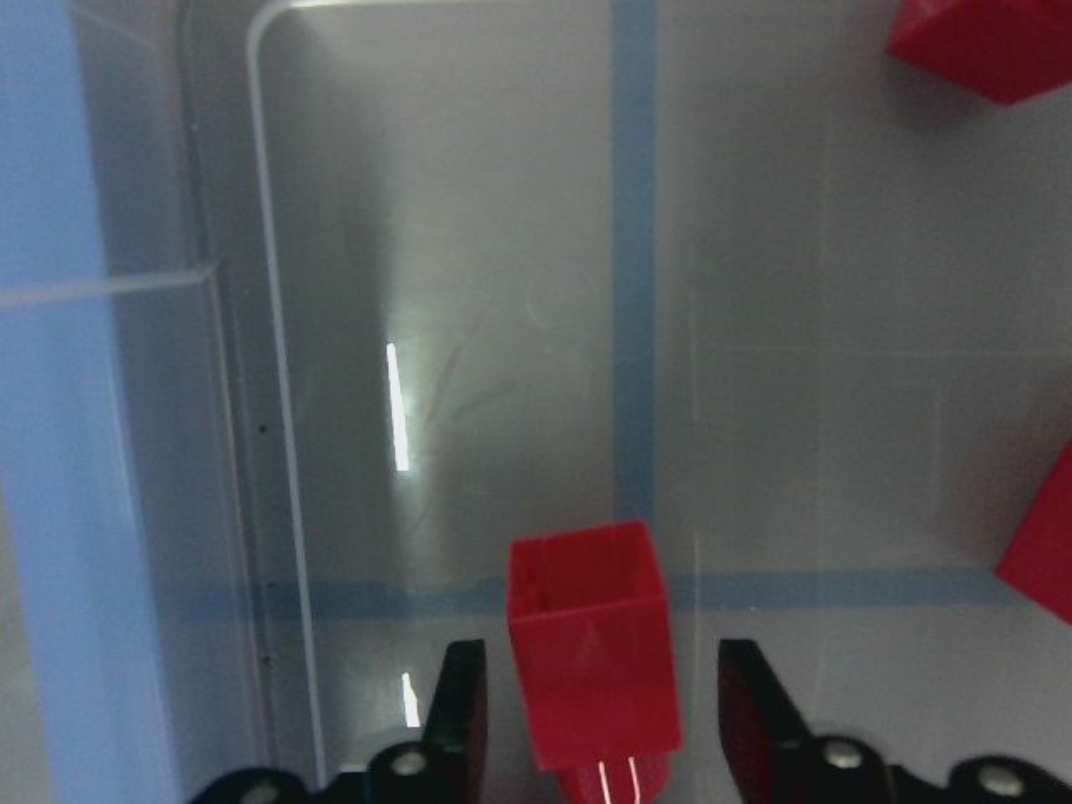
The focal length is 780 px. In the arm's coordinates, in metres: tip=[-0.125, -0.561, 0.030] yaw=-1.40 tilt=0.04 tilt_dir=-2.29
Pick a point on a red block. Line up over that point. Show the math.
Red block: at (588, 664)
Going straight down, the gripper lands at: (600, 683)
Offset right in the image ≈ -0.003 m
Offset up in the image ≈ 0.008 m
Image right, in the arm's axes = (cos(yaw), sin(yaw)) = (cos(-1.40), sin(-1.40)) = (0.170, -0.985)
Image up, in the arm's axes = (-sin(yaw), cos(yaw)) = (0.985, 0.170)
Move = offset right × image right + offset up × image up = -0.003 × (0.170, -0.985) + 0.008 × (0.985, 0.170) = (0.007, 0.004) m
Target = tip + move = (-0.125, -0.561) + (0.007, 0.004) = (-0.118, -0.557) m
Distance to move = √(0.007² + 0.004²) = 0.008 m
Lined up to begin with (within 0.02 m)? 0.008 < 0.02, so yes
